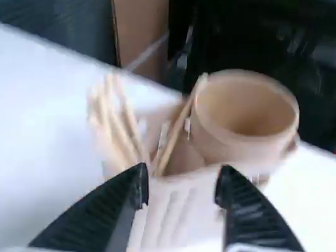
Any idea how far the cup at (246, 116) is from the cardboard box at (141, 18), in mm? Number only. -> 1021
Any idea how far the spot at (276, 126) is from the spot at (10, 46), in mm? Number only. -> 473
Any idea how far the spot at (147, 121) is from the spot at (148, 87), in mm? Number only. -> 240
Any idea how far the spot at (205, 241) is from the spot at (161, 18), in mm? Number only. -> 1163
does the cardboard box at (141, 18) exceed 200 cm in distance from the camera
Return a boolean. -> False
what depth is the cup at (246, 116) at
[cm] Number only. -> 24.9
